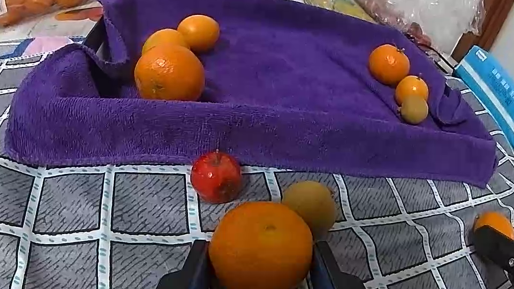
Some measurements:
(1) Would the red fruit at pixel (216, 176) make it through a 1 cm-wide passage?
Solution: no
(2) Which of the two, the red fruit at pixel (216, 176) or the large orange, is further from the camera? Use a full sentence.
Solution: Of the pair the red fruit at pixel (216, 176) and the large orange, the one farther out is the red fruit.
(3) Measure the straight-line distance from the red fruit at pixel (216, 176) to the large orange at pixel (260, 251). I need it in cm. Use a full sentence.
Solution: The segment joining the red fruit at pixel (216, 176) and the large orange has a length of 5 cm.
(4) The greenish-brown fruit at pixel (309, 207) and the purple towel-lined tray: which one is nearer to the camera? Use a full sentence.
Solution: When the greenish-brown fruit at pixel (309, 207) and the purple towel-lined tray are compared by distance to the camera, the closer is the greenish-brown fruit.
